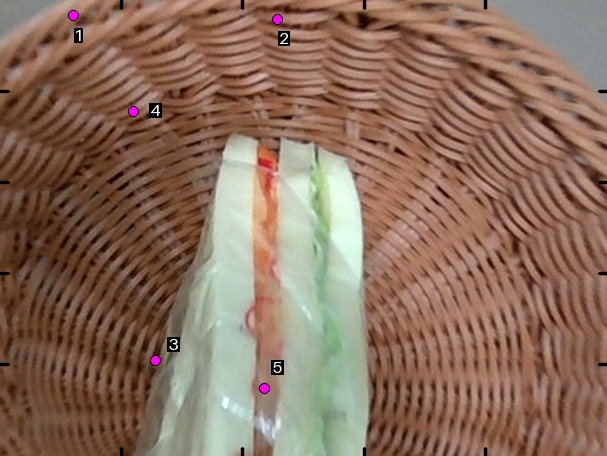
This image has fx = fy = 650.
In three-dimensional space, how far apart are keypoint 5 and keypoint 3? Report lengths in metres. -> 0.107
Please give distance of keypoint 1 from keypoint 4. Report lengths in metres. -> 0.046
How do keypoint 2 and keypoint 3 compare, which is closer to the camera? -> keypoint 2
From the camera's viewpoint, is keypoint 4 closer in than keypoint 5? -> no
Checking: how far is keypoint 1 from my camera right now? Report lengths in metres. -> 0.200
